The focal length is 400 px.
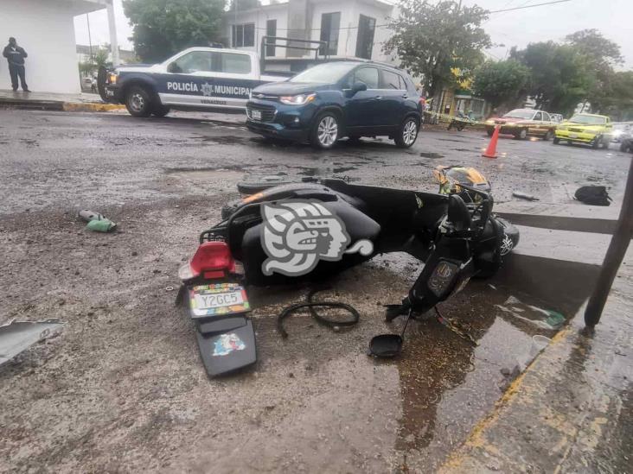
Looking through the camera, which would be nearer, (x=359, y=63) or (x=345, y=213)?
(x=345, y=213)

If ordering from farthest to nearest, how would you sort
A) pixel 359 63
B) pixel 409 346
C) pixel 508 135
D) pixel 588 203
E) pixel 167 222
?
1. pixel 508 135
2. pixel 359 63
3. pixel 588 203
4. pixel 167 222
5. pixel 409 346

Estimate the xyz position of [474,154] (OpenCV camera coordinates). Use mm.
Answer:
(3791, -1973, 9656)

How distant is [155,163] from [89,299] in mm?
3731

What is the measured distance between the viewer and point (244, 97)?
1076cm

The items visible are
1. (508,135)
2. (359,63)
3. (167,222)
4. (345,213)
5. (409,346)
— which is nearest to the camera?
(409,346)

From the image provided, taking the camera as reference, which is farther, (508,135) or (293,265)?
(508,135)

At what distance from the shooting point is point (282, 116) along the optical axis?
7258mm

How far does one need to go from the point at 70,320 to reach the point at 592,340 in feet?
8.58

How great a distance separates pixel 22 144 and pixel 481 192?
21.6 feet

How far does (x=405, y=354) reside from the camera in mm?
1959

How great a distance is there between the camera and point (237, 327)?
6.09ft

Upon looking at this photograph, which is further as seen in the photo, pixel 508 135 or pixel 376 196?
pixel 508 135

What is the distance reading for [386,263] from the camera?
3.01 meters

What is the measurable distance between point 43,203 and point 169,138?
14.4 feet

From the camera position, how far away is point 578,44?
4956cm

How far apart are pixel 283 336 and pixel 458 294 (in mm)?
1248

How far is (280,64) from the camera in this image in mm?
28859

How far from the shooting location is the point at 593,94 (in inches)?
1988

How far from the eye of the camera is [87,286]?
2.33 meters

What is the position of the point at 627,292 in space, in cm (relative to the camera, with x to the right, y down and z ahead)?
(198, 35, 256)

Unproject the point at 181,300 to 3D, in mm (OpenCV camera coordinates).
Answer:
(-734, 343, 2182)

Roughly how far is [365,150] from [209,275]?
6887 millimetres
